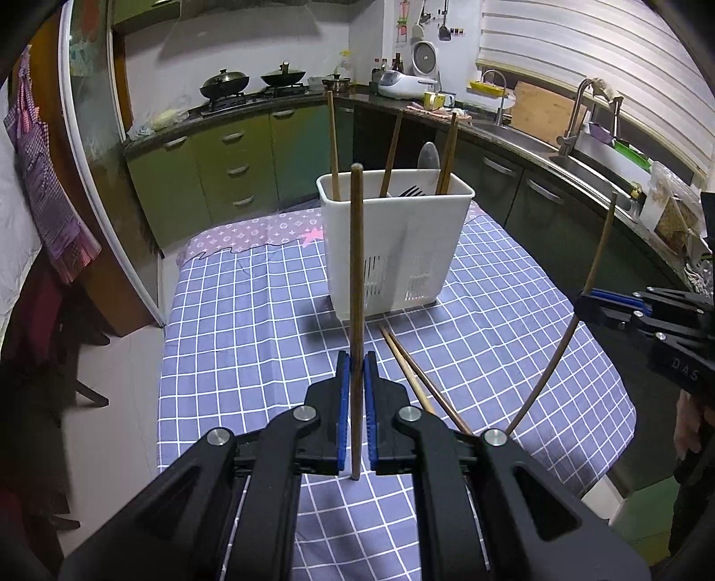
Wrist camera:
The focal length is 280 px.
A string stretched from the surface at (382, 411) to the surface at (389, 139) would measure 53.5 in.
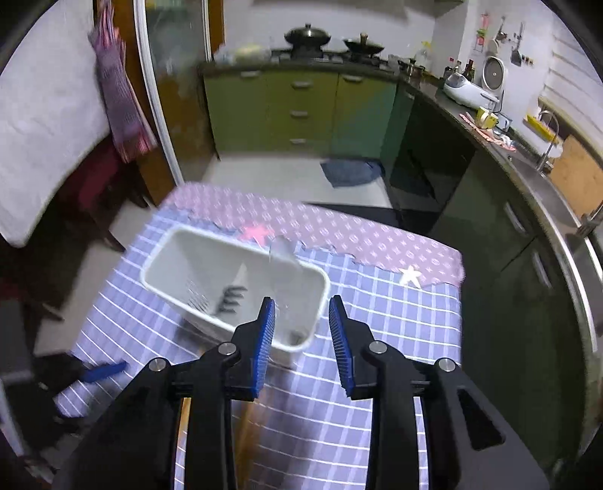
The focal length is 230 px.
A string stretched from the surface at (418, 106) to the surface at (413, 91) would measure 4.9 in.
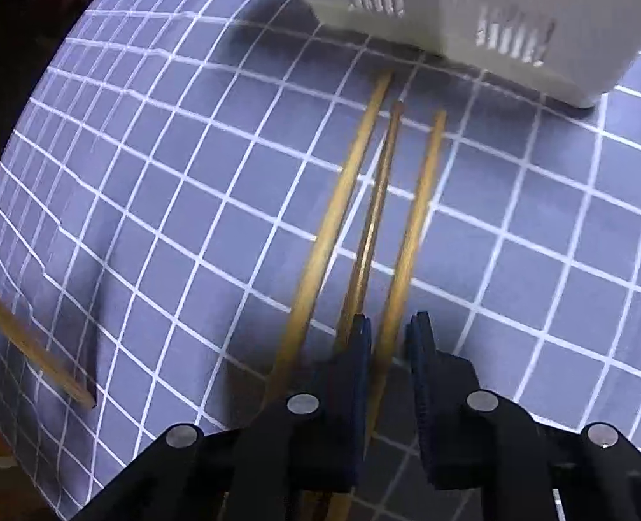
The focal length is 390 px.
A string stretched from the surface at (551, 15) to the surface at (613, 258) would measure 3.4 in.
